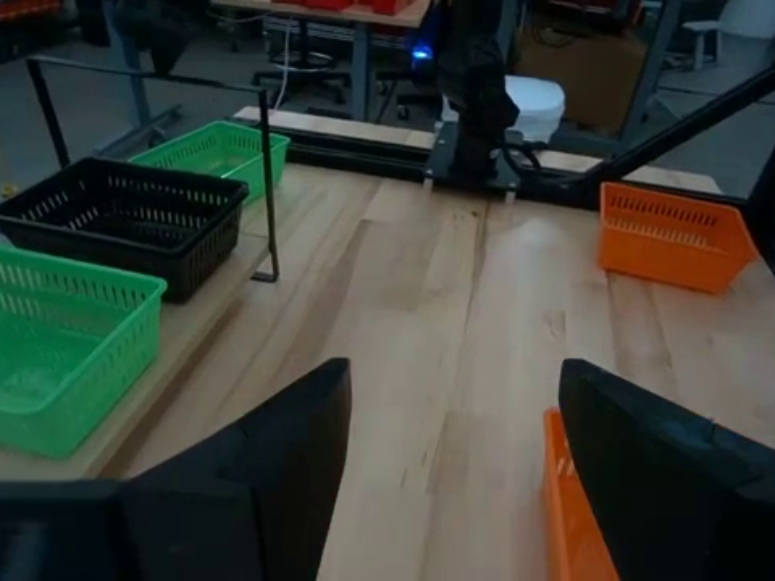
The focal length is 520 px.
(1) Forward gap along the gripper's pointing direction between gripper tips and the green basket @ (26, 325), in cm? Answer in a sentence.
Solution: The gripper's remaining advance to be level with the green basket @ (26, 325) is 23.3 centimeters.
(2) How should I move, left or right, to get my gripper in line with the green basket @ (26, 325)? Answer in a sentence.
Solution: Compared with the jaws, the green basket @ (26, 325) is off to the left.
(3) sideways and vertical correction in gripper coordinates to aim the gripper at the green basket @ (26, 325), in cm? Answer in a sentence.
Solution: To line the gripper up with the green basket @ (26, 325) in its own frame, it should move 28.0 centimeters to the left and 8.6 centimeters down.
